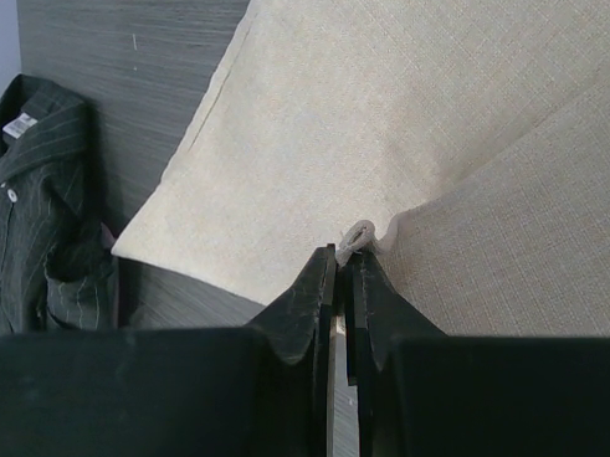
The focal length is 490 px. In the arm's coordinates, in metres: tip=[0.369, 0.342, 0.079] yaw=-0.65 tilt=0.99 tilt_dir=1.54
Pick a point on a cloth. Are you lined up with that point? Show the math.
Cloth: at (46, 268)
Going straight down, the gripper lands at: (430, 243)
Offset right in the image ≈ -0.262 m
Offset up in the image ≈ -0.046 m
Image right, in the arm's axes = (cos(yaw), sin(yaw)) = (cos(-0.65), sin(-0.65)) = (0.796, -0.605)
Image up, in the arm's axes = (-sin(yaw), cos(yaw)) = (0.605, 0.796)
Move = offset right × image right + offset up × image up = -0.262 × (0.796, -0.605) + (-0.046) × (0.605, 0.796) = (-0.236, 0.122) m
New position = tip + move = (0.369, 0.342) + (-0.236, 0.122) = (0.133, 0.464) m
Distance to move = √((-0.236)² + 0.122²) = 0.266 m
Lined up (within 0.02 m)? 0.266 ≥ 0.02, so no
